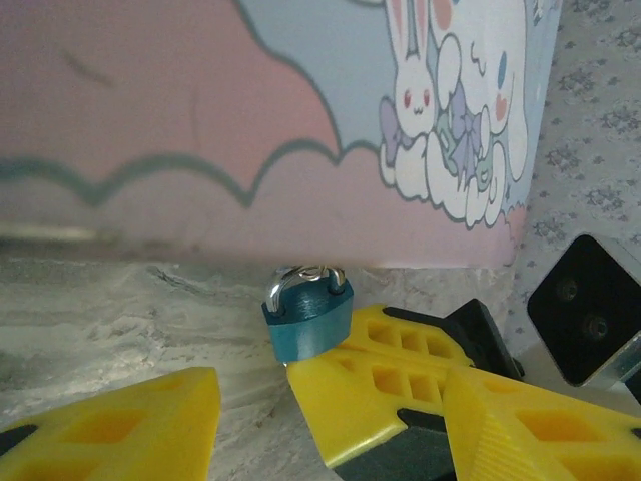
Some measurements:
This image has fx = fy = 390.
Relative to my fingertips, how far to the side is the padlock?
Left 0.7 centimeters

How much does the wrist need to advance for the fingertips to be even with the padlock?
3.1 centimeters

